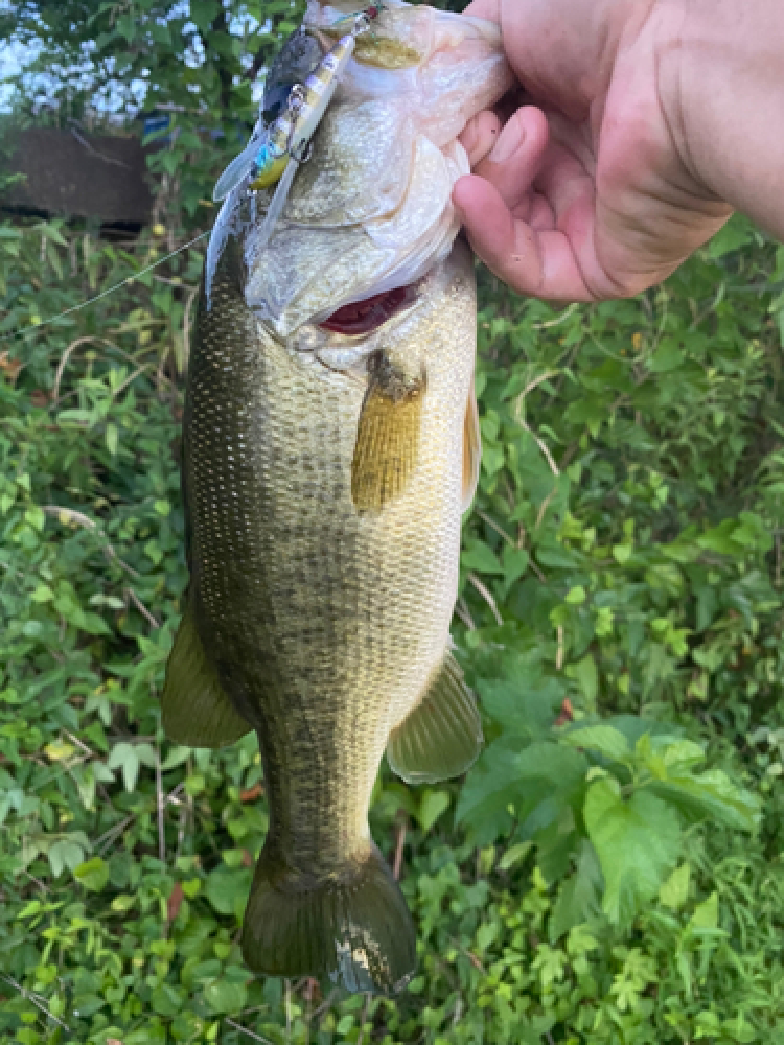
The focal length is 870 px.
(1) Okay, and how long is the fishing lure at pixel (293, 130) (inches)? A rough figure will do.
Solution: About 4 in.
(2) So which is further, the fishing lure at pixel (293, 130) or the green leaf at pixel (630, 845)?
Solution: The green leaf.
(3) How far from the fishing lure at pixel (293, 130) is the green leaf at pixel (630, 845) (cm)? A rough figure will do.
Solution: About 36 cm.
